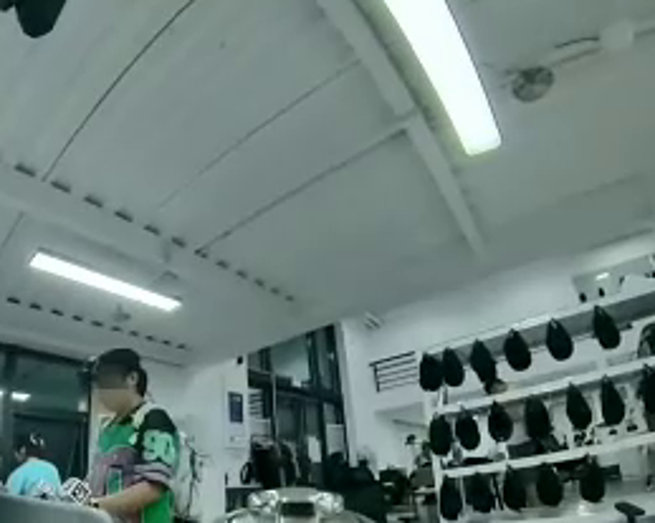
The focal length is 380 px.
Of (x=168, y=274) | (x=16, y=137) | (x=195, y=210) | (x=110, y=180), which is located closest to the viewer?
(x=16, y=137)

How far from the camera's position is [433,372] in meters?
2.439

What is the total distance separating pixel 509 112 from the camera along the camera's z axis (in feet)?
7.304

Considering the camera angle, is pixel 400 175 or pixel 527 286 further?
pixel 527 286

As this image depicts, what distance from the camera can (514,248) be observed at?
3146 mm

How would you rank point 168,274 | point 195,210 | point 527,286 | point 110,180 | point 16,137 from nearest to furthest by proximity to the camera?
point 16,137, point 110,180, point 195,210, point 168,274, point 527,286

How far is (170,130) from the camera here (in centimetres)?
203.7

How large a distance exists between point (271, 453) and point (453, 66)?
4.946 m

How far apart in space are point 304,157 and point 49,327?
10.502ft

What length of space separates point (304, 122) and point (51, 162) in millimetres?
1491

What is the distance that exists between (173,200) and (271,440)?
12.760 feet

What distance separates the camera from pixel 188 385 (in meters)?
4.550

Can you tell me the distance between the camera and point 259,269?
338.1cm

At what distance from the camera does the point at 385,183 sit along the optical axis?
265.4 cm

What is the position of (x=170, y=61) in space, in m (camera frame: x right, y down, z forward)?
(-0.706, -0.975, 1.712)

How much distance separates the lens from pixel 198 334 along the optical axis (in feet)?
14.384

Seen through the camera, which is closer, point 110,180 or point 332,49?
point 332,49

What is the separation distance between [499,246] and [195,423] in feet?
13.128

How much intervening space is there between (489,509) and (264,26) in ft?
9.148

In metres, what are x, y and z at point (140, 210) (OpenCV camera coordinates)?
(-1.267, -0.392, 2.505)

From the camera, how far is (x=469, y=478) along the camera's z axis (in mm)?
2023

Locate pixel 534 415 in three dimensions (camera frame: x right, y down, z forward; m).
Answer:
(1.240, 0.839, 1.978)

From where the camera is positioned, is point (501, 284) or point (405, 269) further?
point (501, 284)
